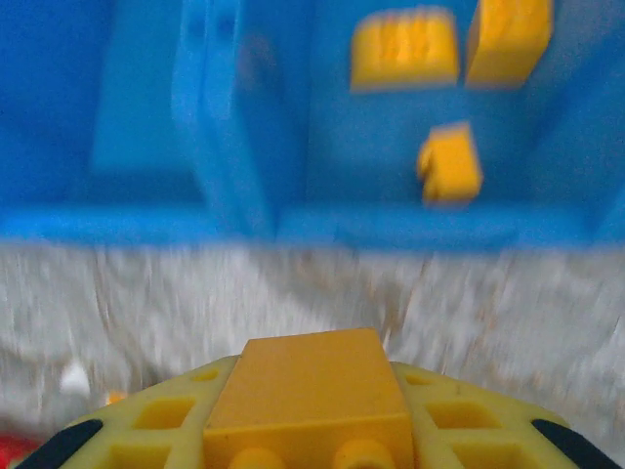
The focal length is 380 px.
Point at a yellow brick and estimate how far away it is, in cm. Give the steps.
Location: (402, 49)
Opposite edges: (352, 52), (456, 44)
Size in the image = √((456 − 352)² + (52 − 44)²) = 104 px
True size ≈ 6.0 cm
Distance from the camera = focal length × true size ÷ size in the image = 380 × 6.0 ÷ 104 = 21.9 cm
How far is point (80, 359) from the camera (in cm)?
23.9
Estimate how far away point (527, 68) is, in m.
0.202
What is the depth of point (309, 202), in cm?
22.7
